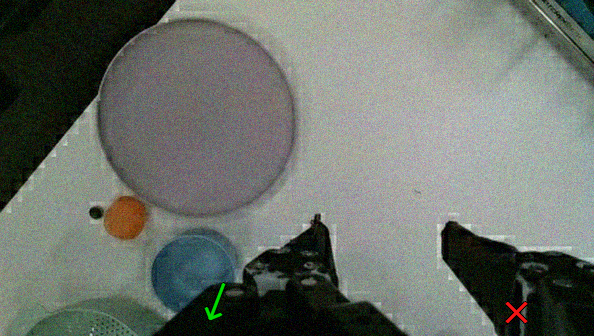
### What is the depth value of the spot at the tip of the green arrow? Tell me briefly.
9.3 cm or so.

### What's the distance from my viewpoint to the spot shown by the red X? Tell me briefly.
Around 12.3 cm.

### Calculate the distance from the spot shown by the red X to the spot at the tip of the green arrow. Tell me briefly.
~8.6 cm

